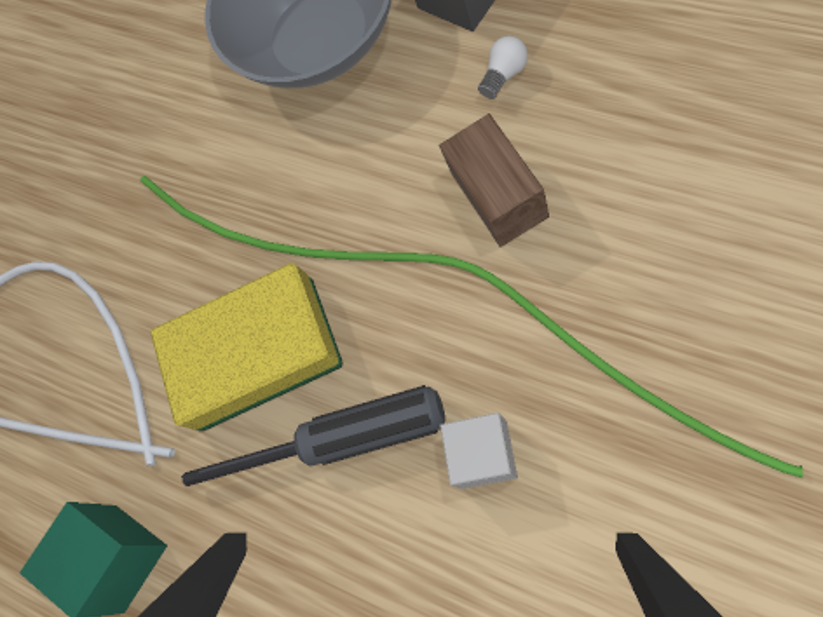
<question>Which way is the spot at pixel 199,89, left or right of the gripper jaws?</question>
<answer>left</answer>
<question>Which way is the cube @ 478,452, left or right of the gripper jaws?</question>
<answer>right</answer>
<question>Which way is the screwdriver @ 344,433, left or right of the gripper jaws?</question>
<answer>left</answer>
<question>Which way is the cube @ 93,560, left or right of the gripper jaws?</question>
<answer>left</answer>
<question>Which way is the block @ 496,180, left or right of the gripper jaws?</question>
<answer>right</answer>
